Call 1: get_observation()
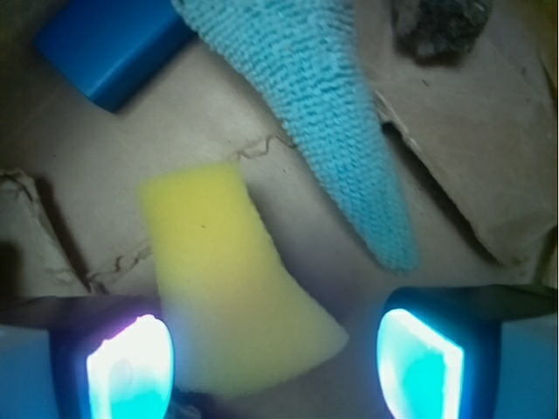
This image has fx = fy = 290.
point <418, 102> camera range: 10 centimetres
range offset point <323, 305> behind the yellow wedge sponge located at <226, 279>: 2 centimetres
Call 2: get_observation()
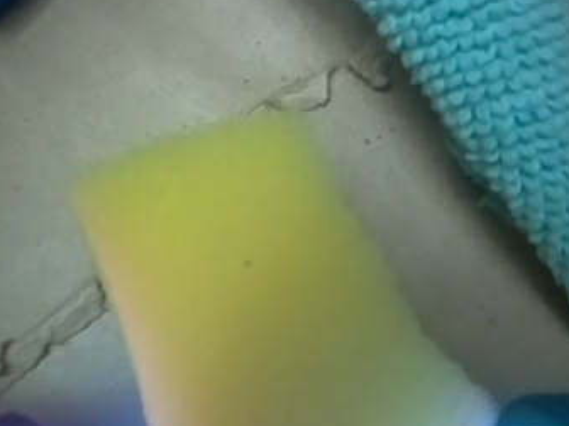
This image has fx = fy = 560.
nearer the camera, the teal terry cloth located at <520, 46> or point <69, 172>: the teal terry cloth located at <520, 46>
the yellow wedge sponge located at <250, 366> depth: 8 centimetres
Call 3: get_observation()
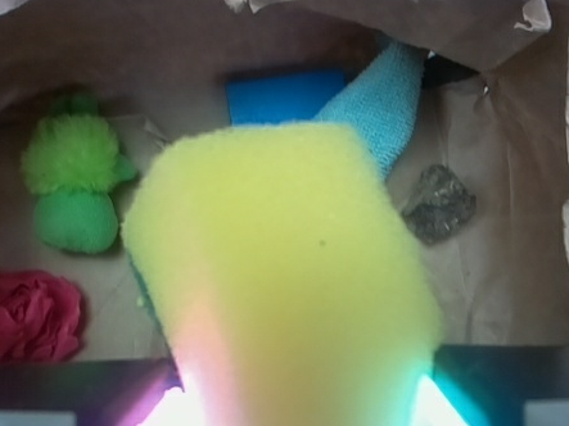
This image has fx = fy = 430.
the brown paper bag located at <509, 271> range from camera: 23 centimetres
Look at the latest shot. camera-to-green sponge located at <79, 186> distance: 19 centimetres
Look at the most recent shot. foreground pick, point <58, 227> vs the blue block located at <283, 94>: point <58, 227>
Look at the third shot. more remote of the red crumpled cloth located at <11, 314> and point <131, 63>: point <131, 63>
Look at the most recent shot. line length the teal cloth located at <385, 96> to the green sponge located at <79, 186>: 15 centimetres
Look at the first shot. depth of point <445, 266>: 10 centimetres
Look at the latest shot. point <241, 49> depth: 22 centimetres
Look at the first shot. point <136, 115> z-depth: 10 centimetres
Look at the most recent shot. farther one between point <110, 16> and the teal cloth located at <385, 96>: the teal cloth located at <385, 96>
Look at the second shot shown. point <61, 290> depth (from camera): 8 centimetres
